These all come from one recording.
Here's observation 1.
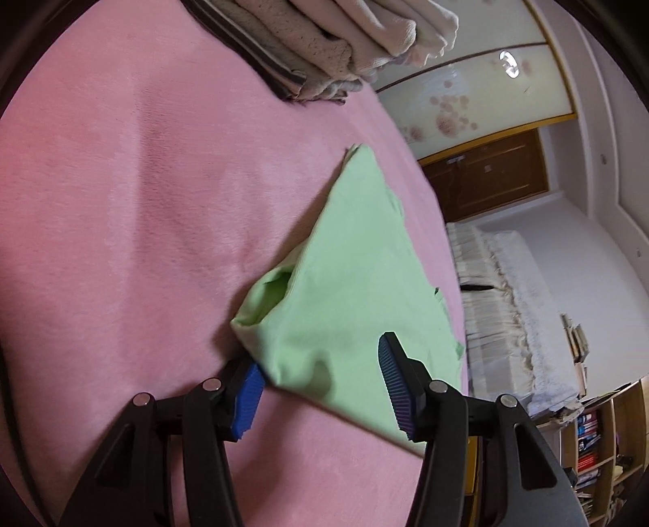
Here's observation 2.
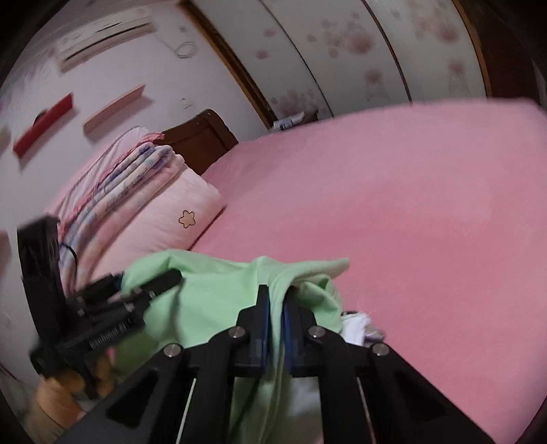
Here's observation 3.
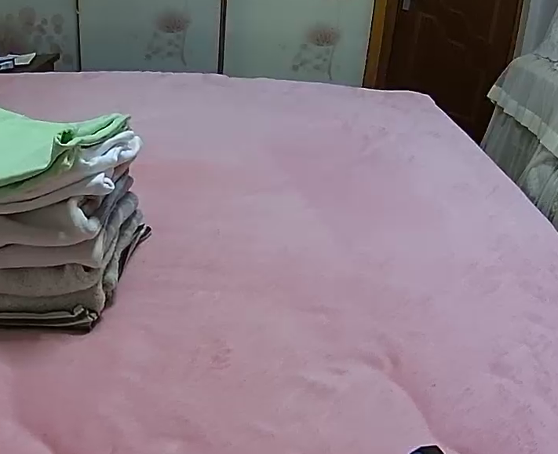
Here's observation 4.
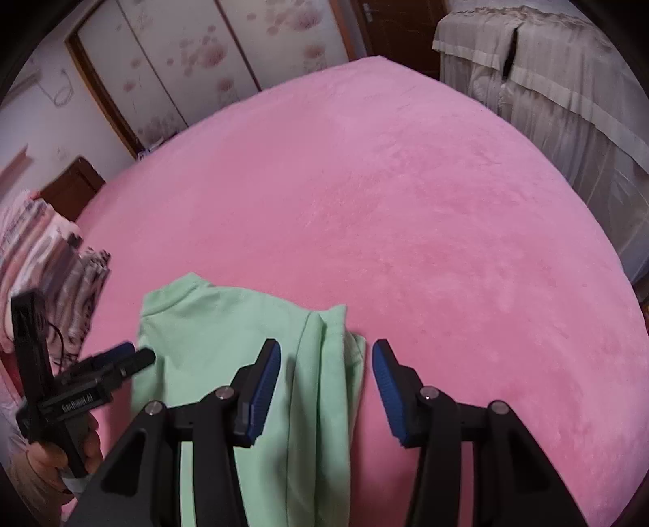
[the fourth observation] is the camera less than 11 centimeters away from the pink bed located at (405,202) nope
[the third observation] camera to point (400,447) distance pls Point (400,447) appears at a camera distance of 45.4 centimeters.
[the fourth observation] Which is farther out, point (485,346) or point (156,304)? Ranking point (485,346) and point (156,304) by depth, the farther comes out as point (156,304).
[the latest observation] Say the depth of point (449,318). From where the picture was taken, point (449,318) is about 15.1 centimeters away.
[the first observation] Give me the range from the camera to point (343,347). The camera sees point (343,347) at a depth of 15.4 centimeters.
